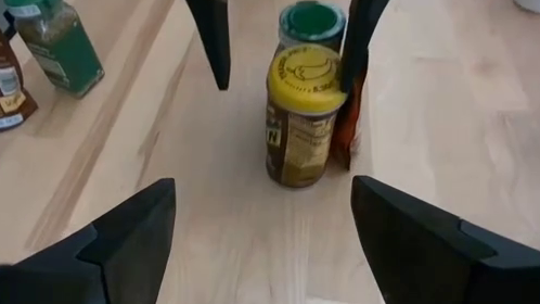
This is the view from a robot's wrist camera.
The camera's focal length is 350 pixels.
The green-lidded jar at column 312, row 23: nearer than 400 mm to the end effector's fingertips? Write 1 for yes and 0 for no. 1
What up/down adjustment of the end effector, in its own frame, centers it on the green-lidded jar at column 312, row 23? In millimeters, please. 42 mm up
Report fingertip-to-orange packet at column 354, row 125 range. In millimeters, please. ~146 mm
